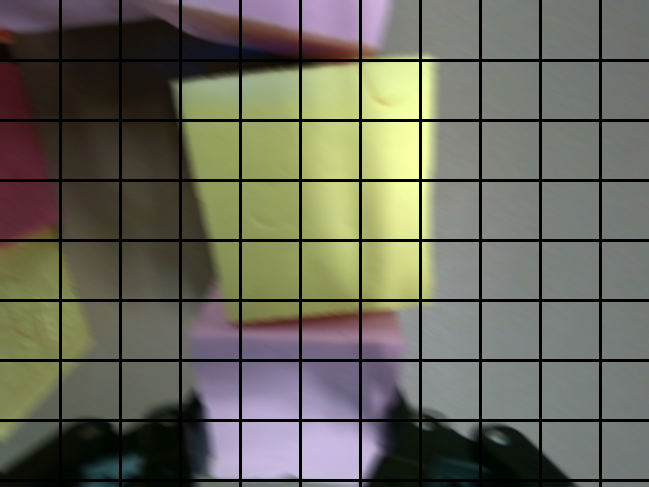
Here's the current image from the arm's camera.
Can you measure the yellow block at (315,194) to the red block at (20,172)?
It's about 0.114 metres.
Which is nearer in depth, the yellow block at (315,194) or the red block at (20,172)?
Looks like the yellow block.
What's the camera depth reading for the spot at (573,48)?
Maybe 0.138 metres.
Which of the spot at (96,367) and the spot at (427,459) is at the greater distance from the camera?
The spot at (96,367) lies farther out.
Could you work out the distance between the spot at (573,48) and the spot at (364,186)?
Just about 0.105 metres.
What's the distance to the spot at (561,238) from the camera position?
About 0.163 metres.
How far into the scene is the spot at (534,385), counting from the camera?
Around 0.188 metres.
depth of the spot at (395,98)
0.088 metres or so.
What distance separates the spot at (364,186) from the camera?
Depth: 0.096 metres.
